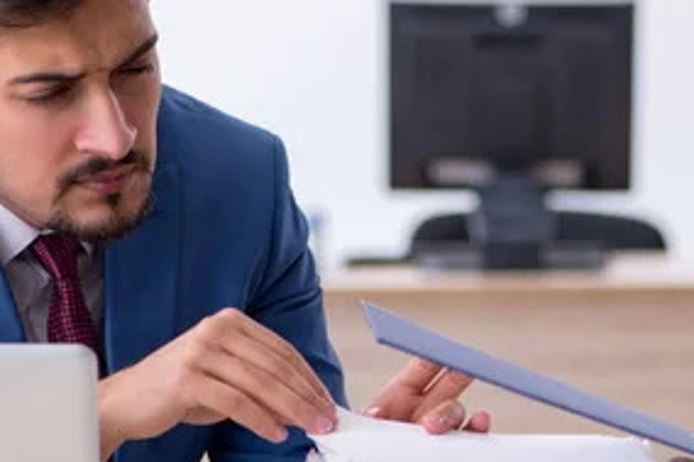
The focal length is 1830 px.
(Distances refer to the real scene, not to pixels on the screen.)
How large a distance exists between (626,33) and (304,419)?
2745 mm

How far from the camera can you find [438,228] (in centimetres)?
433

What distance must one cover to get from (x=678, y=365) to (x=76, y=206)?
8.08 feet

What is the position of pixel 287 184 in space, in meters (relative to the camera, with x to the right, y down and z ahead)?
(-0.06, -0.05, 1.97)

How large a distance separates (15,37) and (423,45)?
7.95 feet

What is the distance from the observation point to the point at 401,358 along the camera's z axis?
3.74m

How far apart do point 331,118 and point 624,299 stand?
2.19m

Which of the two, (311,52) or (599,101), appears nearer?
(599,101)

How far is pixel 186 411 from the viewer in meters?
1.49

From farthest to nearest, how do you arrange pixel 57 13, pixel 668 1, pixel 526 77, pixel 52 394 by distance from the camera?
pixel 668 1 > pixel 526 77 > pixel 57 13 > pixel 52 394

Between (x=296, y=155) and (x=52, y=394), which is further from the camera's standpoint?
(x=296, y=155)

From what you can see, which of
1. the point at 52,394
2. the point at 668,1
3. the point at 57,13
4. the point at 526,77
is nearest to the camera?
the point at 52,394

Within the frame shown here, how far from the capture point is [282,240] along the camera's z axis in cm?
194

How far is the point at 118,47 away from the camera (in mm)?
1671

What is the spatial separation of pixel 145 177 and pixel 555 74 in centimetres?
243

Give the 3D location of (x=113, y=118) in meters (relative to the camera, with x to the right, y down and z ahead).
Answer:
(-0.21, -0.10, 1.66)

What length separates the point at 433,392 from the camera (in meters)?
1.64

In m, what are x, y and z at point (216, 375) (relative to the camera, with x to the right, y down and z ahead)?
(-0.10, 0.11, 1.45)

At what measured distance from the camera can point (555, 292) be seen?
3937mm

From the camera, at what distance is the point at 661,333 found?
3.95m

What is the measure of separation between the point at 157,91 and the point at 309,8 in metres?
4.23

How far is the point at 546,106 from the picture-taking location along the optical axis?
4.06 metres
